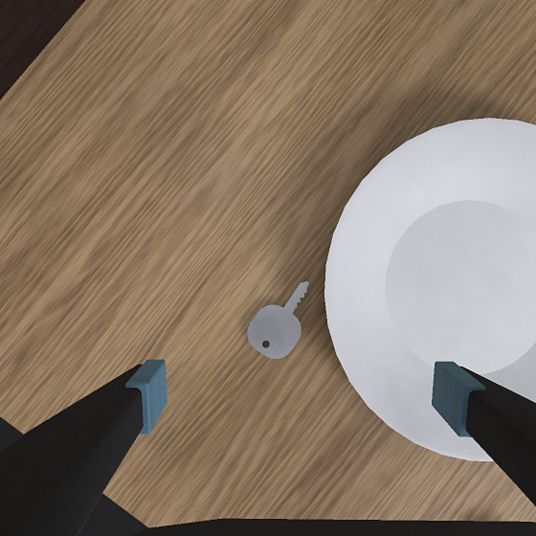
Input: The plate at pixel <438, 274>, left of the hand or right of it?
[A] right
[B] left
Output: A
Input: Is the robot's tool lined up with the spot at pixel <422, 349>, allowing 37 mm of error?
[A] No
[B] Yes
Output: A
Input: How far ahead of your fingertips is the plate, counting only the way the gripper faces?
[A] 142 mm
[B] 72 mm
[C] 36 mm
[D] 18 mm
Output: B
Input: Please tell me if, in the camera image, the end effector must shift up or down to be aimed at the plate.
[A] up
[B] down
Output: A
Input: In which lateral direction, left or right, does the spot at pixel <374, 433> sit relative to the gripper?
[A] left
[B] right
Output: B
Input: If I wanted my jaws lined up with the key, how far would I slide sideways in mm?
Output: Left 7 mm
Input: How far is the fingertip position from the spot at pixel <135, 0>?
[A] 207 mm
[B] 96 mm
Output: A
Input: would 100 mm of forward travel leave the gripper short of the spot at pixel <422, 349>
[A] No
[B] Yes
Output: A
